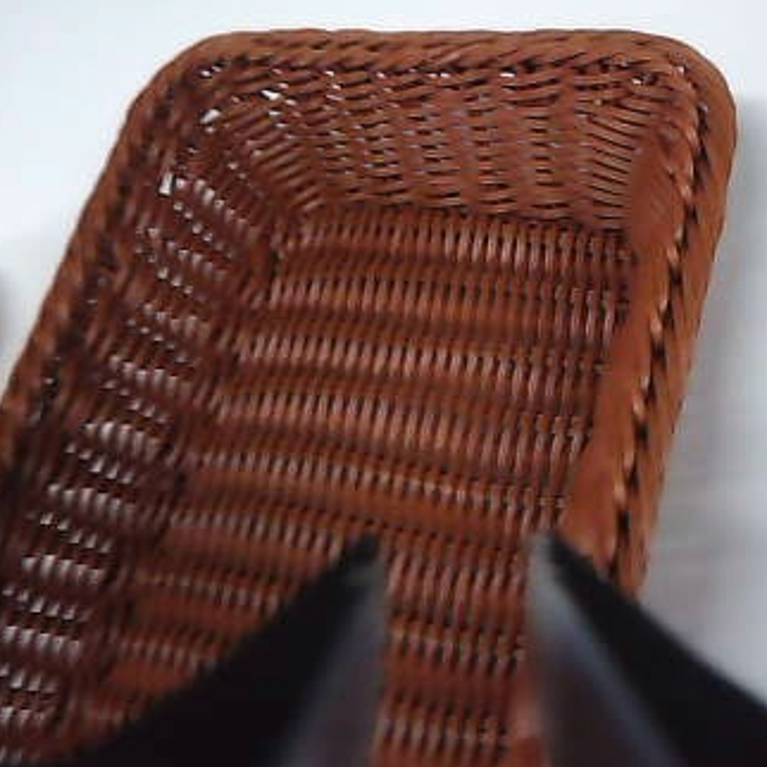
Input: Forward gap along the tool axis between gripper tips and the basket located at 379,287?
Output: ~0.248 m.
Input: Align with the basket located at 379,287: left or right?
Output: Left.
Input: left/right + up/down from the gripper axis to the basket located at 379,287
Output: 0.028 m left / 0.040 m down.
